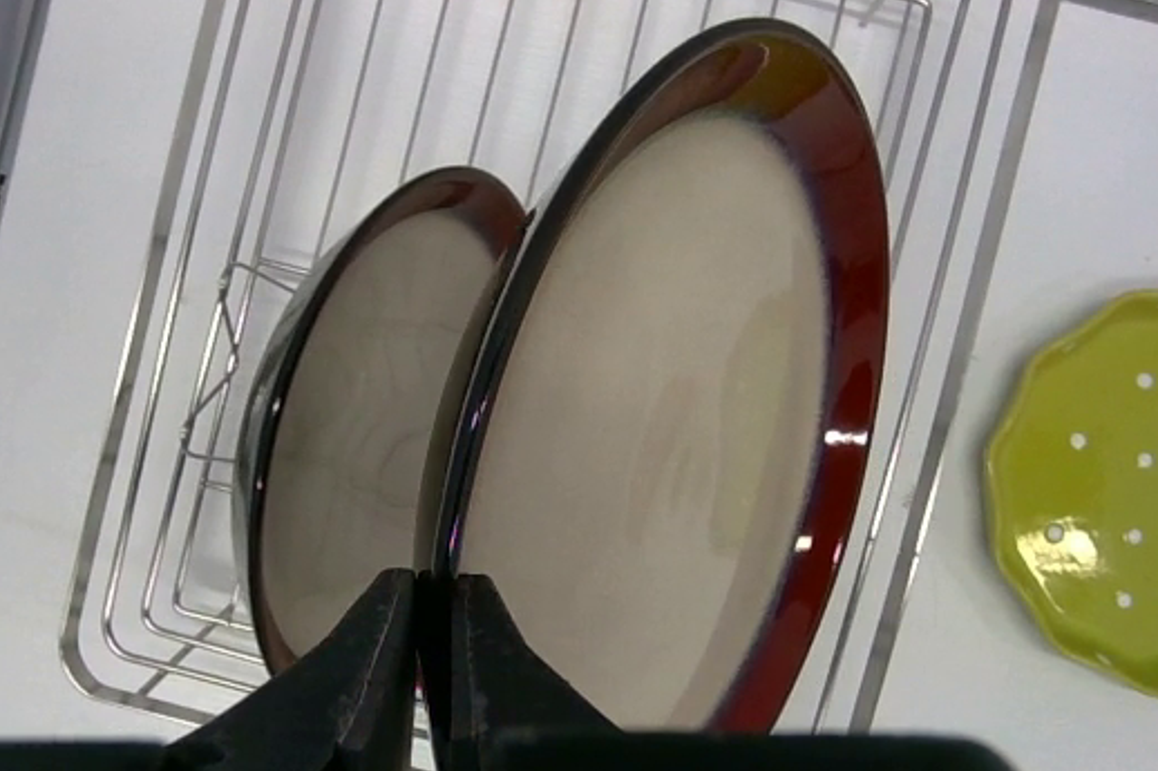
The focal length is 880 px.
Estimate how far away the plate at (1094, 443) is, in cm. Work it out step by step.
Actual span ≈ 16.5 cm
Edges: (1090, 320), (1090, 664)
Span in the image = 664 - 320 = 344 px
Distance from the camera = focal length * actual span / span in the image = 880 * 16.5 / 344 = 42.2 cm
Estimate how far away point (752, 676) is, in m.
0.264
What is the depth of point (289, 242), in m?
0.432
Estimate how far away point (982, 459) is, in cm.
42.8
